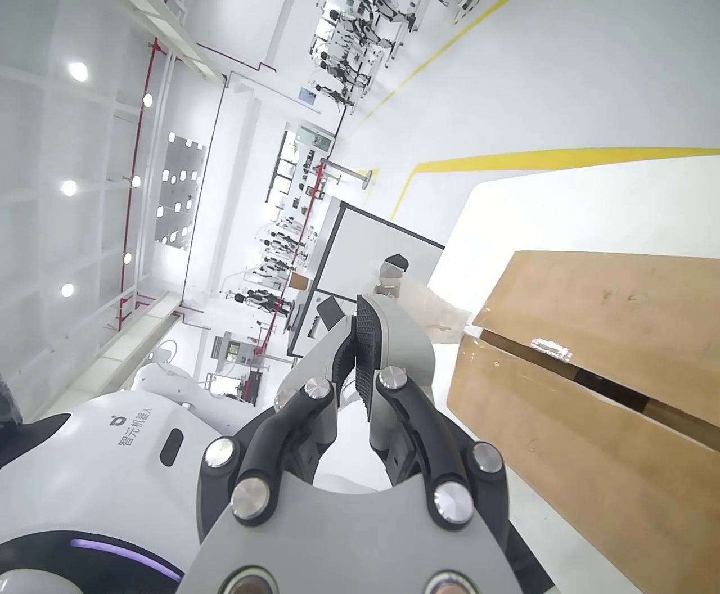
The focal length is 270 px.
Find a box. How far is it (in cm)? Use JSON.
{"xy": [591, 372], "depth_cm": 24.6}
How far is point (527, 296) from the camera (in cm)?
33.1
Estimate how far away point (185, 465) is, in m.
0.381
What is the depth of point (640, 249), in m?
0.368
